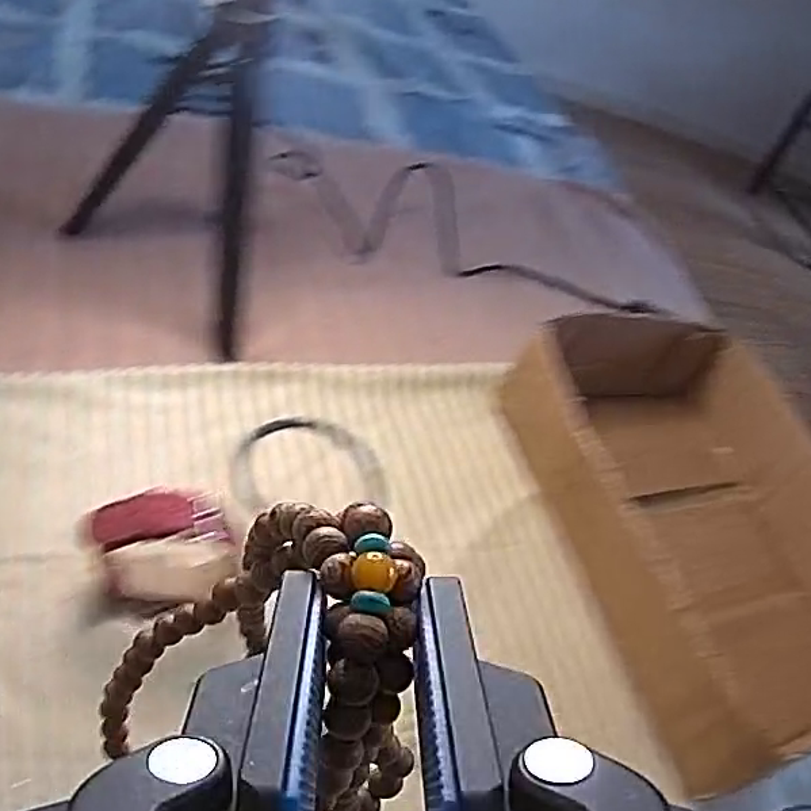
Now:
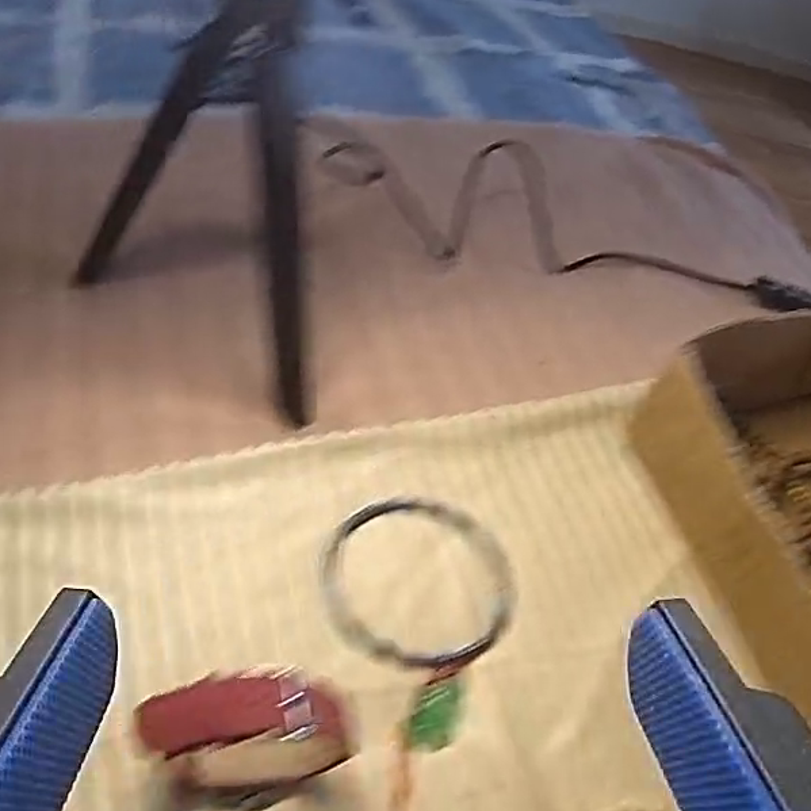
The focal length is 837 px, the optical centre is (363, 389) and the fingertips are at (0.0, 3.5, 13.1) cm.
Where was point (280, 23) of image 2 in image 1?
[254, 46]
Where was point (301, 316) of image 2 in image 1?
[241, 280]
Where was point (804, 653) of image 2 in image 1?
[632, 591]
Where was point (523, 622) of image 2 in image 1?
[392, 518]
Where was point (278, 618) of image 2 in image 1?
[200, 487]
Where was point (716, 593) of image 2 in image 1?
[558, 528]
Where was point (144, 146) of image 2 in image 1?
[131, 135]
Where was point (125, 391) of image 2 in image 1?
[97, 317]
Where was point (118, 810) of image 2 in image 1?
[59, 608]
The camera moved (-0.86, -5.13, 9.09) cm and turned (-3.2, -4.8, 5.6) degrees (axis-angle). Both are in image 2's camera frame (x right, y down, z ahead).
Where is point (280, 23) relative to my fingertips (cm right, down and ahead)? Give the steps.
Same point in image 1: (254, 46)
Lens distortion: too large to triangulate
Depth: about 27.8 cm
Right of the camera: about -2.9 cm
Down from the camera: about -13.1 cm
Offset = (right, down, depth) - fingertips = (-2.9, -13.1, 27.8) - (0.0, 3.5, 13.1) = (-2.9, -16.6, 14.7) cm
Between the fingers? no
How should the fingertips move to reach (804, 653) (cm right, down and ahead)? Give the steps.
Same point in image 1: (632, 591)
Lens distortion: too large to triangulate
Depth: about 26.9 cm
Right of the camera: about 16.5 cm
Down from the camera: about 9.8 cm
Offset = (right, down, depth) - fingertips = (16.5, 9.8, 26.9) - (0.0, 3.5, 13.1) = (16.5, 6.3, 13.8) cm
Between the fingers? no
